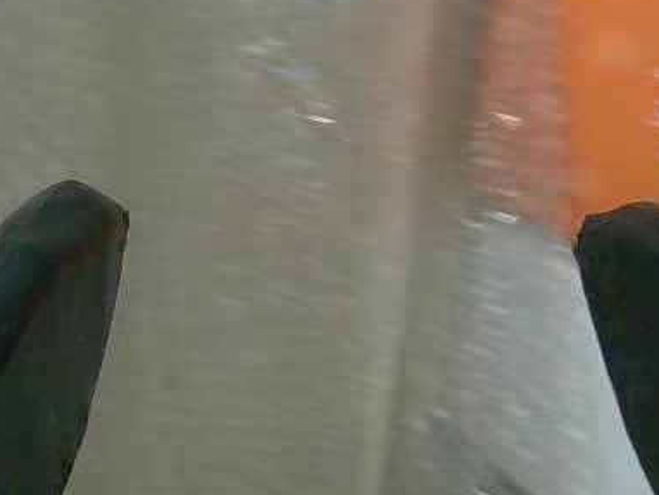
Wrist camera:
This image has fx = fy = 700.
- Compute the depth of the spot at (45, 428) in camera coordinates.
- 7.1 centimeters
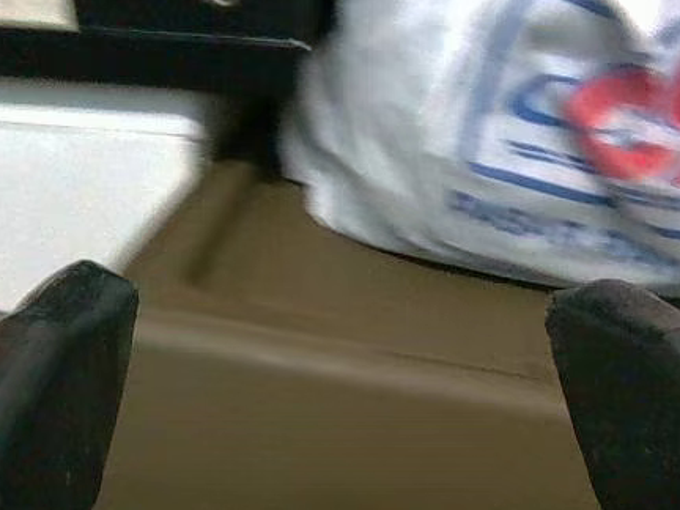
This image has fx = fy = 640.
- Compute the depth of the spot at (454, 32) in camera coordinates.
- 32.4 centimeters
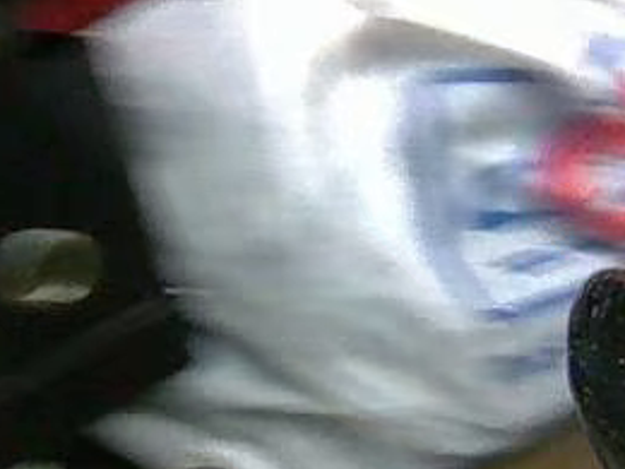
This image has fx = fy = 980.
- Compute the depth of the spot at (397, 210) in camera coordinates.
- 39.1 centimeters
